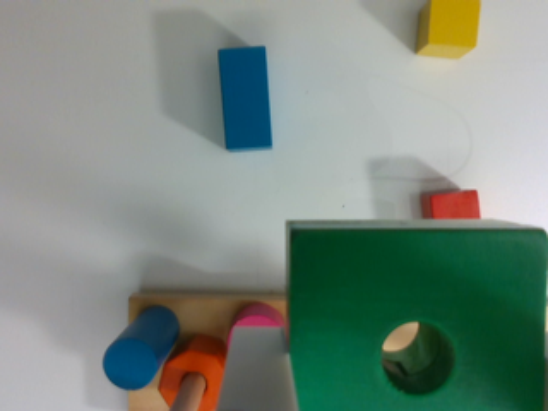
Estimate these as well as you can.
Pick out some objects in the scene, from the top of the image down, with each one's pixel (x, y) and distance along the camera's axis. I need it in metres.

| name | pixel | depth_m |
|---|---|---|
| yellow block | [446, 28] | 0.313 |
| blue rectangular block | [242, 71] | 0.318 |
| red block | [463, 204] | 0.319 |
| wooden peg board | [196, 312] | 0.335 |
| pink cylinder | [256, 314] | 0.315 |
| orange hexagonal block | [204, 355] | 0.311 |
| blue cylinder | [134, 358] | 0.277 |

